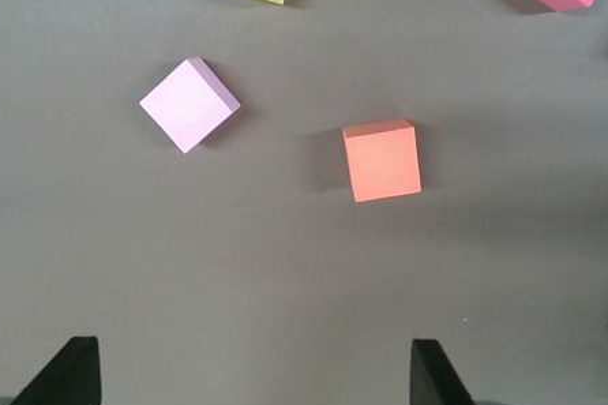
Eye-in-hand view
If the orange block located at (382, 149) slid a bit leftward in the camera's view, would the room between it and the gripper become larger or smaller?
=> smaller
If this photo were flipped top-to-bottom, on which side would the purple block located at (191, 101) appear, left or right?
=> left
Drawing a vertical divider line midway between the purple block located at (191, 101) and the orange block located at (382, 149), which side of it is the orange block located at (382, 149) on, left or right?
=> right
